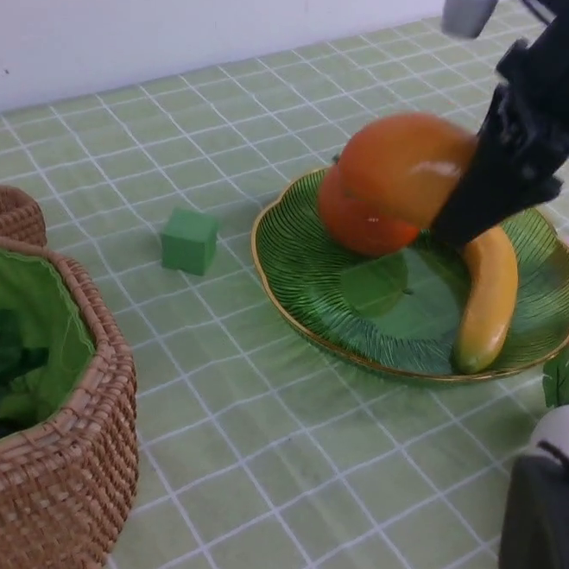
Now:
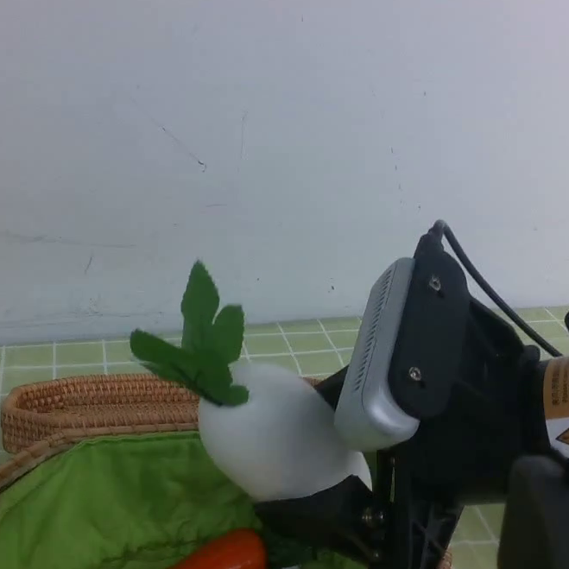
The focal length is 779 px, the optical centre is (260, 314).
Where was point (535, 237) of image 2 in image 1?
out of view
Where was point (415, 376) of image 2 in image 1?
moved
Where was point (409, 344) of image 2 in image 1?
moved
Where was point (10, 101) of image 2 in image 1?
out of view
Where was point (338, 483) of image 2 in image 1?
moved
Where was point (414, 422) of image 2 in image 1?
moved
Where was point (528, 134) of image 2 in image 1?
out of view
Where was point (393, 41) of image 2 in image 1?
out of view
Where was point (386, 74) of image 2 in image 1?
out of view
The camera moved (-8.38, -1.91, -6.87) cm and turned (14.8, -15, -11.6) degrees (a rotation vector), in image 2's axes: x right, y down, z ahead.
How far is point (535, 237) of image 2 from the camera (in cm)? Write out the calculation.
In image 1: out of view, so can't triangulate
Depth by eye ≈ 87.2 cm
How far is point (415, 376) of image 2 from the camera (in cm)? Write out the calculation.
In image 1: it moved, so can't triangulate
Depth by eye ≈ 26.5 cm
